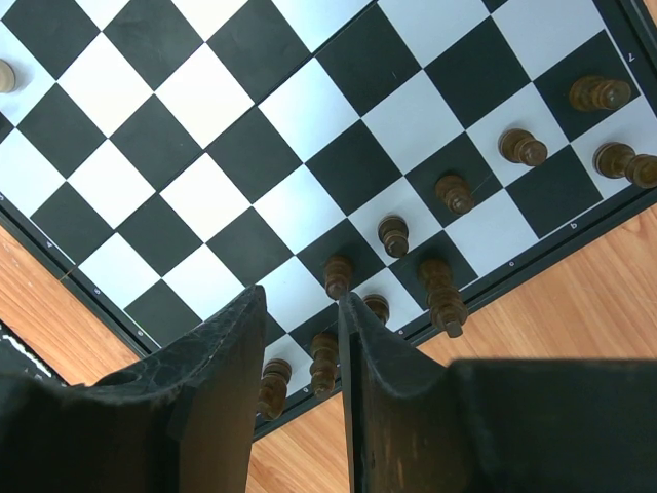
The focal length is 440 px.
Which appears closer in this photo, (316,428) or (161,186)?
(161,186)

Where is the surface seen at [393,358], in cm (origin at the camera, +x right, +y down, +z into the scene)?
(1.2, 2.1, 8.4)

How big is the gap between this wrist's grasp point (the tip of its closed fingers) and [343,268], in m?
0.09

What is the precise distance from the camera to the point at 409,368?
78 mm

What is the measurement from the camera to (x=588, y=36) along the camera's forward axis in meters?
0.19

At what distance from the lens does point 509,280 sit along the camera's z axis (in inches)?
9.34

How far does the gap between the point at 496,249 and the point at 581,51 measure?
0.322 feet

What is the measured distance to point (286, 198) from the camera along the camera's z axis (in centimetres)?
22.9

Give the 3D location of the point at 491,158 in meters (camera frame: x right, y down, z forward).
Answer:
(0.079, -0.043, 0.215)

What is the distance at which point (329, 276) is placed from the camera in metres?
0.23

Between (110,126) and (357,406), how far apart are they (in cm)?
20.4

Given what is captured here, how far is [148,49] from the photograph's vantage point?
0.675 ft

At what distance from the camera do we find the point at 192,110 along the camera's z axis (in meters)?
0.21

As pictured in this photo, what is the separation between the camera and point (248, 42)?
0.20m

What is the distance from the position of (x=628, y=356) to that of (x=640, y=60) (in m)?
0.18

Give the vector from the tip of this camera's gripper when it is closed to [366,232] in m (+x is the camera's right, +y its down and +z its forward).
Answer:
(0.030, -0.024, 0.084)

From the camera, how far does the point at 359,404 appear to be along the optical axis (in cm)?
7.5

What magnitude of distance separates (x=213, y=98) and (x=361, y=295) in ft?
0.42

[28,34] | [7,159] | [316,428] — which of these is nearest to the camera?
[28,34]

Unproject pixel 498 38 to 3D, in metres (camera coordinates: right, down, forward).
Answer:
(0.076, -0.093, 0.196)

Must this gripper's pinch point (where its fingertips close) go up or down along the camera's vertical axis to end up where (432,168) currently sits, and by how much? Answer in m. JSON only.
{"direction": "up", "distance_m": 0.055}

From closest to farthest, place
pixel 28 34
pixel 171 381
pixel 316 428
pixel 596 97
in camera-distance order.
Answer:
1. pixel 171 381
2. pixel 596 97
3. pixel 28 34
4. pixel 316 428

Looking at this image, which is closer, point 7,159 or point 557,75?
point 557,75

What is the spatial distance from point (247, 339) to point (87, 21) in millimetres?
183

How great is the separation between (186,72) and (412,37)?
0.11 m

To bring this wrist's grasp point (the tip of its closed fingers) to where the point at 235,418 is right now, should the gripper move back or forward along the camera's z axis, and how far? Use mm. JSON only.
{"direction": "back", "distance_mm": 50}

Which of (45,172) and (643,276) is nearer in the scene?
(45,172)
